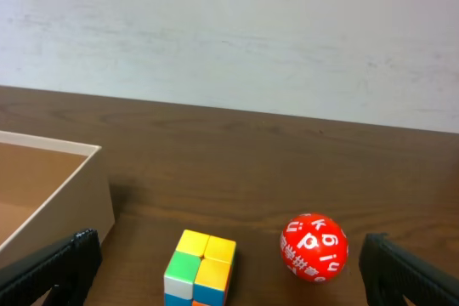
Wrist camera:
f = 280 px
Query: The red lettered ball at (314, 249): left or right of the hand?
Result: right
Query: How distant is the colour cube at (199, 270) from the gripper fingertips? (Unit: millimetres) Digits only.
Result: 136
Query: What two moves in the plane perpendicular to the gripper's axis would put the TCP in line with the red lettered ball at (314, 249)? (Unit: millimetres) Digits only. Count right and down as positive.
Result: [77, 106]
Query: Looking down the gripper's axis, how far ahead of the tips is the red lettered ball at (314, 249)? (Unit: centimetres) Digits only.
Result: 11.2
